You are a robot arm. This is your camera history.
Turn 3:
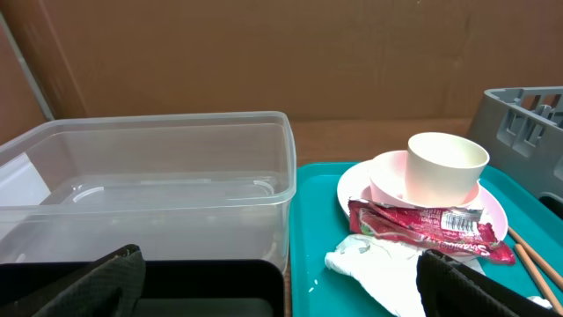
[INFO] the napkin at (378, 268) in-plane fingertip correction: Right 0.084 m and down 0.122 m.
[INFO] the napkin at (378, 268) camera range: 0.248 m.
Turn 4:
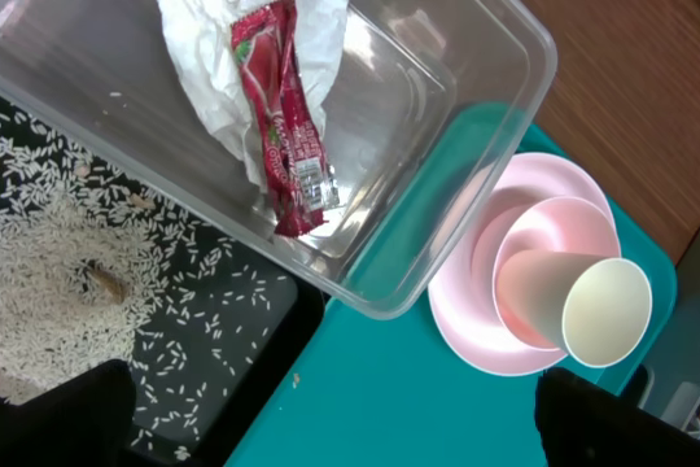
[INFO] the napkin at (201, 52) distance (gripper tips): 0.218 m.
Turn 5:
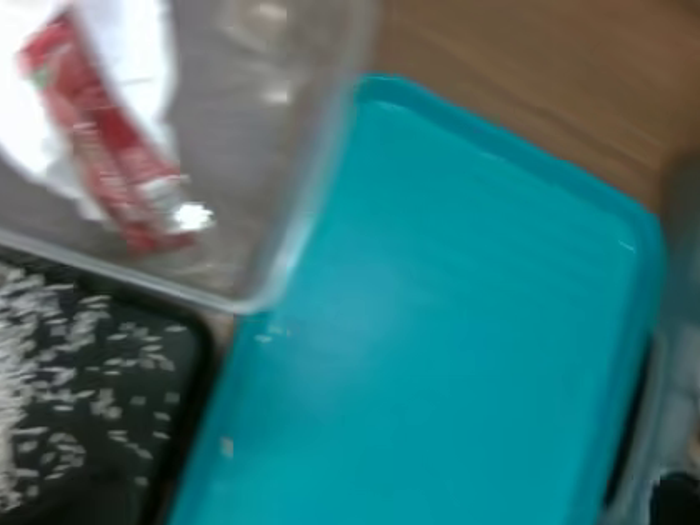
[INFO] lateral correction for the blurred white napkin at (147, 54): Left.
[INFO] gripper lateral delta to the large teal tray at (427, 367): Right 0.023 m.
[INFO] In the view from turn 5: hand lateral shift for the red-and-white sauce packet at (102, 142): Left 0.153 m.
